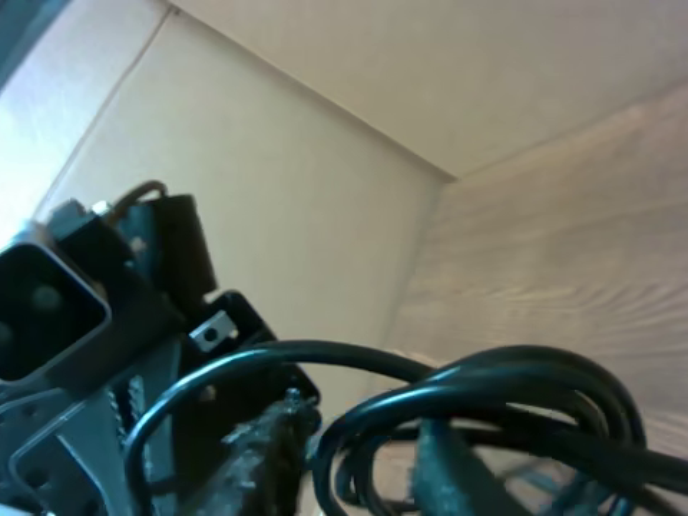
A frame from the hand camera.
**Question:** Which one is deeper in the image, the spot at pixel (356, 126) or the spot at pixel (631, 278)? Reply in plain English.
**Answer:** The spot at pixel (356, 126) is deeper.

**Question:** What's the distance to the spot at pixel (317, 198) from the camera position? Roughly is fine. Reply in plain English.
**Answer:** Around 99 cm.

**Question:** Could you estimate how far the spot at pixel (102, 247) is from the camera? Roughly is fine. Reply in plain English.
**Answer:** 17 cm or so.

